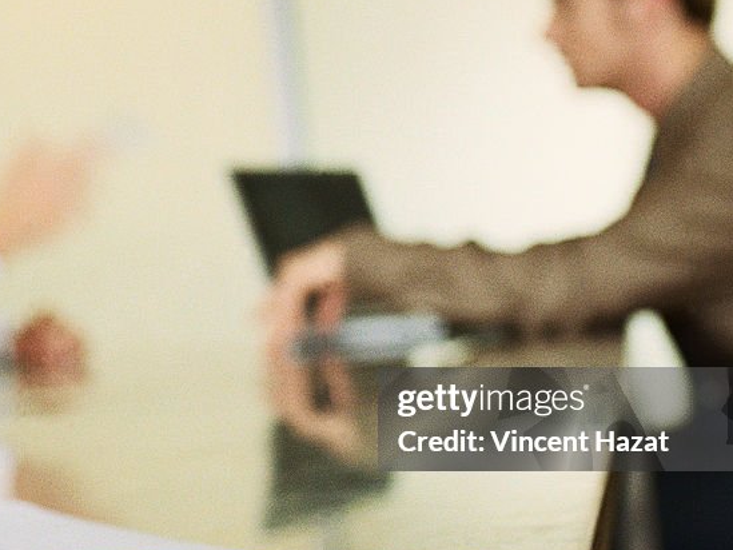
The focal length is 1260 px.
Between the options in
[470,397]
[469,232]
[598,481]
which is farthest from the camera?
[469,232]

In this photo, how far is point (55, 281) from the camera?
3.26m

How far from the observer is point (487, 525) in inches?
19.0

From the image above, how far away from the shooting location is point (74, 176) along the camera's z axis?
156 centimetres

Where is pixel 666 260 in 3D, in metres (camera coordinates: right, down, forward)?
(0.30, -0.01, 1.29)

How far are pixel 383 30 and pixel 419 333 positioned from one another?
163 cm

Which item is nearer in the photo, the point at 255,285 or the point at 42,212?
the point at 42,212

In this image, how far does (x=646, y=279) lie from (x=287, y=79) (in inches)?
78.7

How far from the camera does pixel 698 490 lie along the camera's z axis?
4.53ft

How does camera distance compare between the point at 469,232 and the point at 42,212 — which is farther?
the point at 469,232

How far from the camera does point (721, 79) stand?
1341mm

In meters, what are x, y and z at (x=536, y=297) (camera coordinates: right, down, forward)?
(0.17, 0.02, 1.30)

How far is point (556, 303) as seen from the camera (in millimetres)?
1300

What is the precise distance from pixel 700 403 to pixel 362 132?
1.90 metres

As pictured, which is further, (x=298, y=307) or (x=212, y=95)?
(x=212, y=95)

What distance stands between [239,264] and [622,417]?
244cm

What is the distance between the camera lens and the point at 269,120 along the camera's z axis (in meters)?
3.19

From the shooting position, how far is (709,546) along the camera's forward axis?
1.35m

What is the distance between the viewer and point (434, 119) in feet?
10.4

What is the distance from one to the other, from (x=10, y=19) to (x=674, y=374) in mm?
2146

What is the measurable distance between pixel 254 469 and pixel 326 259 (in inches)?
28.8

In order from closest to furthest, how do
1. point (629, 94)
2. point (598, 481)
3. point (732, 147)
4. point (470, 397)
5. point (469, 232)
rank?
point (598, 481) → point (470, 397) → point (732, 147) → point (629, 94) → point (469, 232)

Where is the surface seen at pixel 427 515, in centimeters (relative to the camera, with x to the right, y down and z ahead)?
(2, 10, 51)
